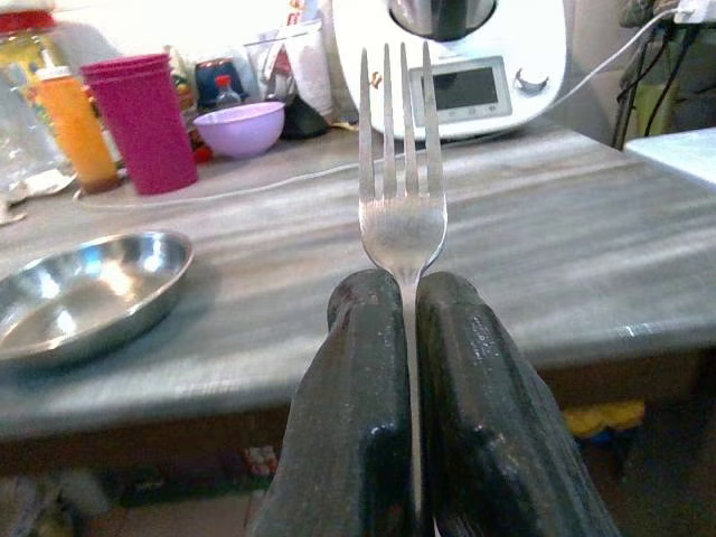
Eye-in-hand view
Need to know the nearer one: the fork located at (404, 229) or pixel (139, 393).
the fork located at (404, 229)

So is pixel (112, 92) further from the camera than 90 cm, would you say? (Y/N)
N

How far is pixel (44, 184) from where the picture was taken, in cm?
approx. 67.0 cm

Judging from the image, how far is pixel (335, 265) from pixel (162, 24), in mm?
approx. 639 mm

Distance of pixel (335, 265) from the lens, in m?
approx. 0.339 m

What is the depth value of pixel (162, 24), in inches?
approx. 29.3 in

